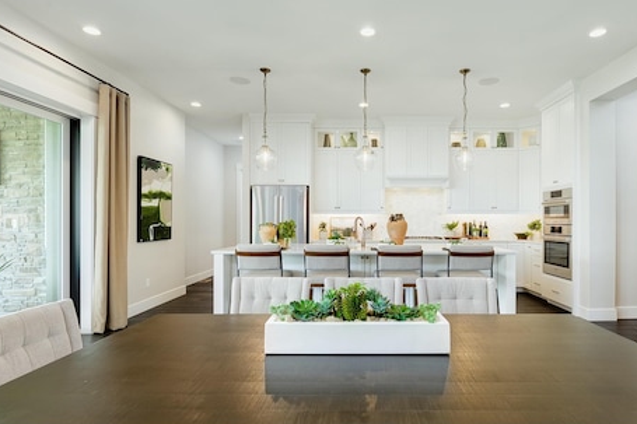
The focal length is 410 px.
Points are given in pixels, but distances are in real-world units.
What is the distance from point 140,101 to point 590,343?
5.56m

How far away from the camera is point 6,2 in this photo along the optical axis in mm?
3477

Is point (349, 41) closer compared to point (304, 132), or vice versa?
point (349, 41)

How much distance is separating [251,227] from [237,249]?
2.58 metres

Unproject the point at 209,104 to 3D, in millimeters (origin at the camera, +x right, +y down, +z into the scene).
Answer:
(-1563, -1576, 6219)

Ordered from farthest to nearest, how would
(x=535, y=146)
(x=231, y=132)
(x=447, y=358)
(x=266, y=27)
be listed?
(x=231, y=132)
(x=535, y=146)
(x=266, y=27)
(x=447, y=358)

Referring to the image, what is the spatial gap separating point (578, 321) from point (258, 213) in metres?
5.23

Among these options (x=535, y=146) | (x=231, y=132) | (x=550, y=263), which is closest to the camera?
(x=550, y=263)

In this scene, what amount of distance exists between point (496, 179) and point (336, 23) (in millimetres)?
4305

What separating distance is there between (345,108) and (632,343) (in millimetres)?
5224

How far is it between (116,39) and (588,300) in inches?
226

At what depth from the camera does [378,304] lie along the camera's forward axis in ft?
5.07

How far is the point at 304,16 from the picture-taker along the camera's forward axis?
3415 mm

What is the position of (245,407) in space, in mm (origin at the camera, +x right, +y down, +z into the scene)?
(-179, 497, 1050)

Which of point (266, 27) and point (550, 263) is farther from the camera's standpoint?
point (550, 263)

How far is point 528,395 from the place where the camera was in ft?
3.42

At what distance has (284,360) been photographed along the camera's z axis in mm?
1426

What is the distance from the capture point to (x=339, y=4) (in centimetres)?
320

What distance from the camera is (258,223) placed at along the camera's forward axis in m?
6.63

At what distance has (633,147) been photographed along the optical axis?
4665 mm

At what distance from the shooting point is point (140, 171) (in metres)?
5.45

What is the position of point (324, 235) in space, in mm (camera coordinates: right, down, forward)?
(124, 406, 6906)

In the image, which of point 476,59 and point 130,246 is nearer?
point 476,59
